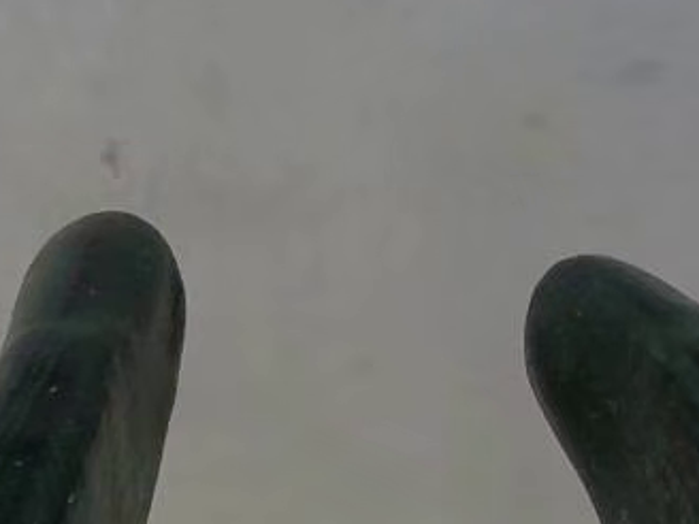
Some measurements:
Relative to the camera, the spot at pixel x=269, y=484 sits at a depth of 86 centimeters.
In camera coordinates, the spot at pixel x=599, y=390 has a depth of 9 centimeters.
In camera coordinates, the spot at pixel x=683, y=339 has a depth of 8 centimeters.
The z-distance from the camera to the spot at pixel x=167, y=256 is 10 centimeters.
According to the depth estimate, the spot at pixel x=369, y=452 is 82 centimeters from the camera.
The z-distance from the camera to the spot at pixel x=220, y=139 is 69 centimeters.
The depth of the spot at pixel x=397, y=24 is 62 centimeters.
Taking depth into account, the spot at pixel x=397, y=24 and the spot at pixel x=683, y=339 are 57 centimeters apart.
